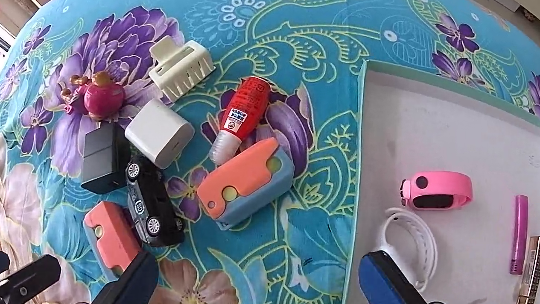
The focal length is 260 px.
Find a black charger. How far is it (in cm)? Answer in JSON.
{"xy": [100, 157], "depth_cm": 18.4}
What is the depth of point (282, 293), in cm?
18.0
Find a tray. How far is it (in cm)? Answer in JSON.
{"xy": [449, 111], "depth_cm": 19.2}
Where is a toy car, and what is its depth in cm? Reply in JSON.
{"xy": [152, 205], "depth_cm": 17.4}
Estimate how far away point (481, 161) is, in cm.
18.0
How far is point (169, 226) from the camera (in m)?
0.177
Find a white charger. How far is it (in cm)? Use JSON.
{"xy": [158, 133], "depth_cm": 18.7}
